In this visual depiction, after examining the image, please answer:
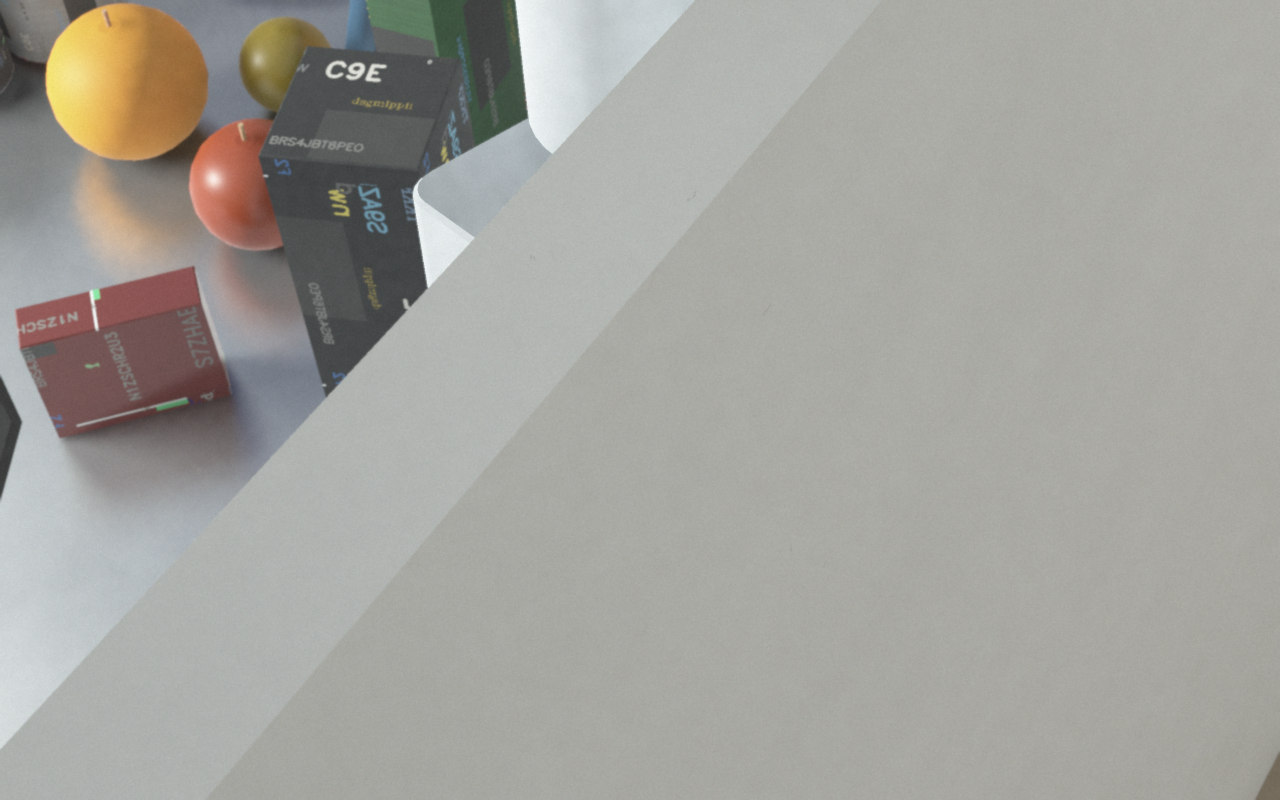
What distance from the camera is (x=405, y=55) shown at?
83.5 cm

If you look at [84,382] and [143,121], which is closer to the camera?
[84,382]

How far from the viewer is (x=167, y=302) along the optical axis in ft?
3.122

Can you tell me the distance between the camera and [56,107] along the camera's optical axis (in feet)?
3.530

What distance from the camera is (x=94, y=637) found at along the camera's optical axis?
36.02 inches

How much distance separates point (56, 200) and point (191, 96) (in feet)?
0.310

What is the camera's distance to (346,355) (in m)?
0.890

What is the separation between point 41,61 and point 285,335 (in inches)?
10.51

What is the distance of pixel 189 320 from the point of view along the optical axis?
95.6 cm

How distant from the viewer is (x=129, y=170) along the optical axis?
110.9 cm

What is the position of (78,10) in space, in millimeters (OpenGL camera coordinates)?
(-313, 217, -1143)

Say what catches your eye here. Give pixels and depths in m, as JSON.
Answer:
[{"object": "ball", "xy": [275, 57], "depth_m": 1.091}]

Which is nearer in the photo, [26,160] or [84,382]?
[84,382]

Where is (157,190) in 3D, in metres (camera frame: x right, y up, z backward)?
(-0.258, 0.112, -1.098)

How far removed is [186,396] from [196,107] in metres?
0.181

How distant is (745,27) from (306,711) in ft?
0.334

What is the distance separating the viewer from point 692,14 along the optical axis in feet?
0.820

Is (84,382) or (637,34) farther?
(84,382)
